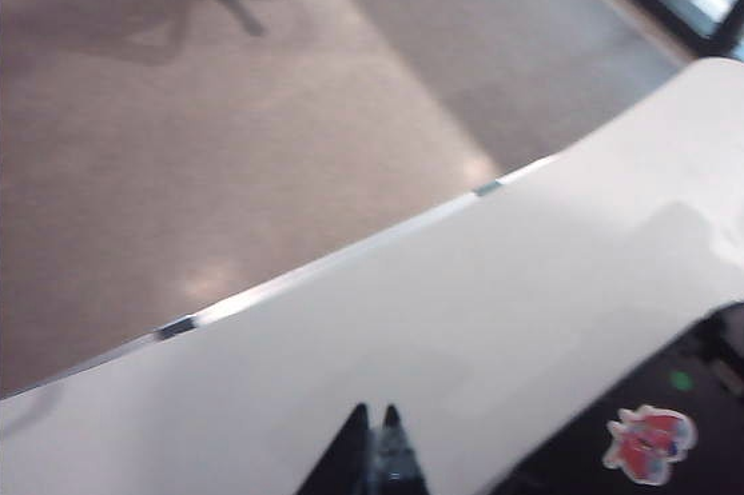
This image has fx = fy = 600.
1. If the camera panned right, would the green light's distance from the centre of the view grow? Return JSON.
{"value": "no"}
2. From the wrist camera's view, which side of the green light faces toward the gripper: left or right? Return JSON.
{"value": "left"}
